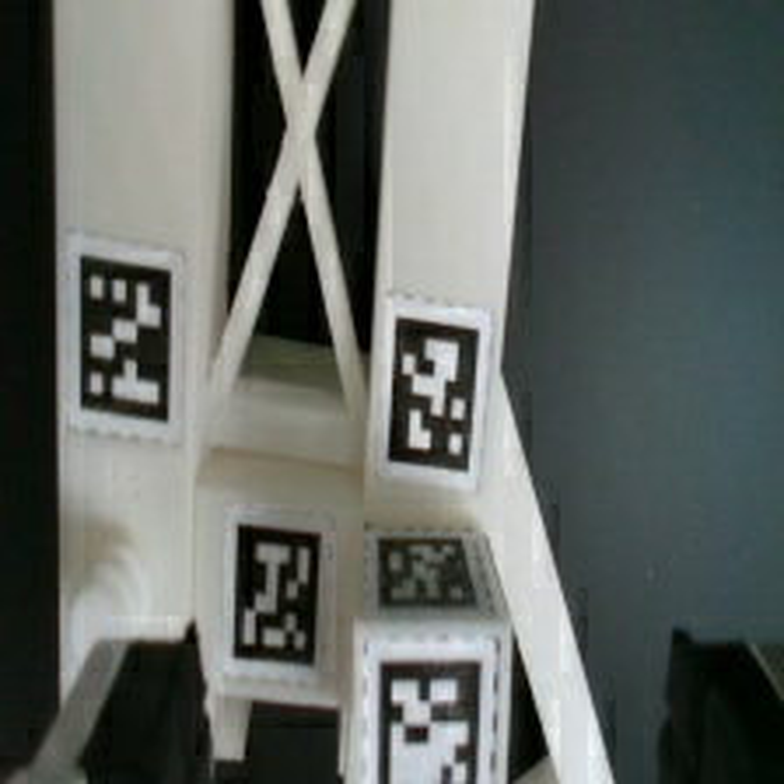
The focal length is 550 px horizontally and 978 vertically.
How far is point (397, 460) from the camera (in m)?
0.129
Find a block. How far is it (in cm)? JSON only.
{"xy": [435, 635], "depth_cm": 10.5}
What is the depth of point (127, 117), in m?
0.117
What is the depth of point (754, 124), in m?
0.226
